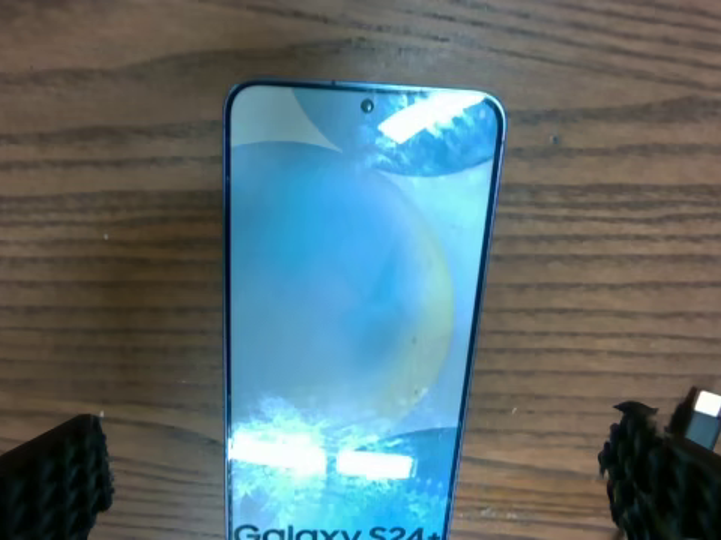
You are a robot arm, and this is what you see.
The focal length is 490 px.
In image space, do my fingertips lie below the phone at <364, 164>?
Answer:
Yes
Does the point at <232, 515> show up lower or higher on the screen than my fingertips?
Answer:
Lower
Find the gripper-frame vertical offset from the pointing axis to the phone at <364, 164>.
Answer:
4.0cm up
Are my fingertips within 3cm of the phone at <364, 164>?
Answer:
No
